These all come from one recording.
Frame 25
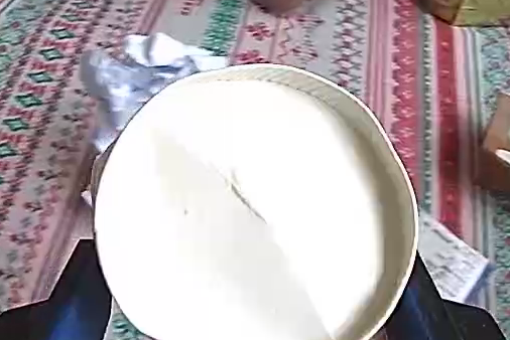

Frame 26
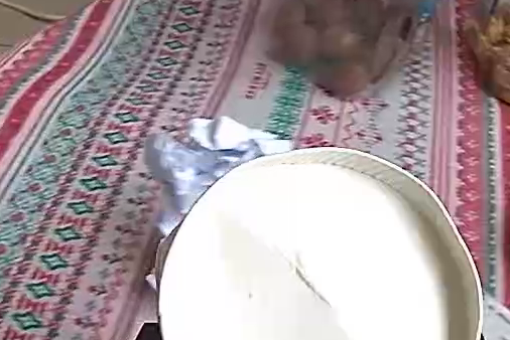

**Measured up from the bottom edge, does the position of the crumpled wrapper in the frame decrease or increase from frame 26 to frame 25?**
increase

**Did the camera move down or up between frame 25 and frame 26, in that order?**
up

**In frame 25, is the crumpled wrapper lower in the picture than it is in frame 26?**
no

